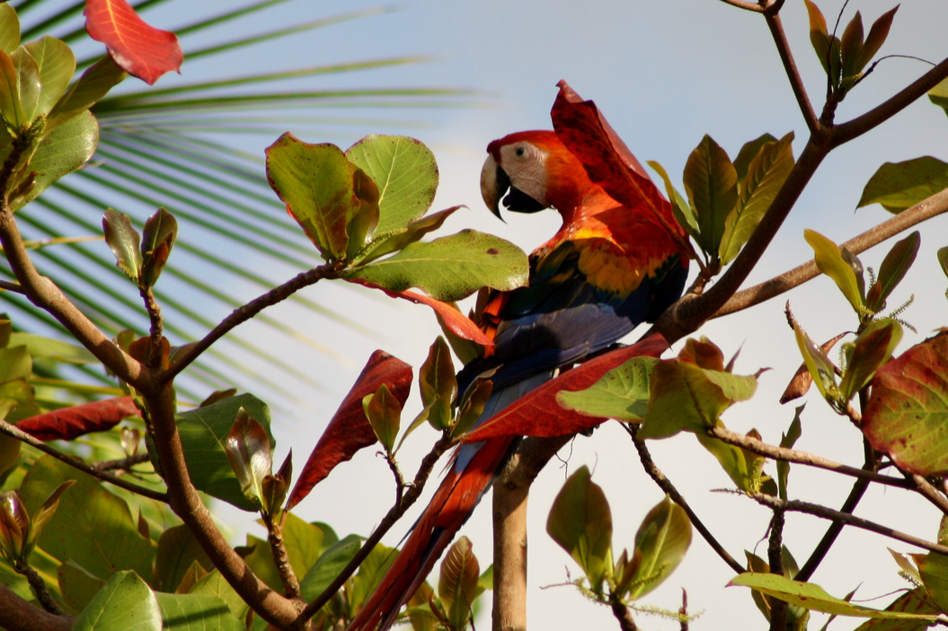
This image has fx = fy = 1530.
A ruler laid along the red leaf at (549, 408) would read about 0.7 ft.
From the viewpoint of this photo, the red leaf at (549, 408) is 4.6 ft away.
